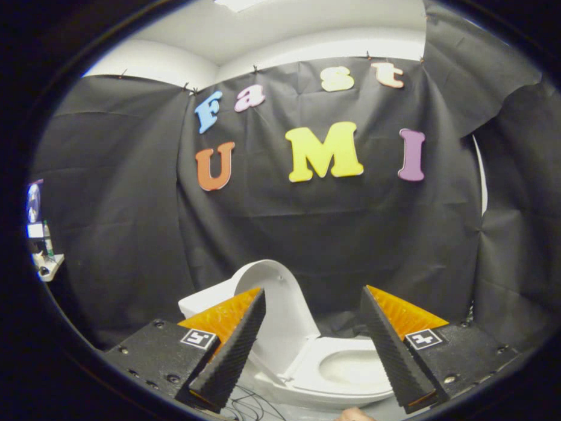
the point at (208, 241) depth from viewpoint (centimetres): 118
Euclidean the point at (283, 201)–the point at (320, 145) (centimetres): 37
Distance (the point at (333, 267), the point at (270, 117)) (centimetres): 100
nearer to lens (the point at (235, 265) / the point at (333, 267)): point at (333, 267)
range to the point at (270, 117) (centimetres): 96
the point at (235, 265) / the point at (304, 205) distance (centimetres): 59
distance camera to the point at (283, 201) (centimetres): 101
distance camera to the point at (304, 205) (centimetres): 97
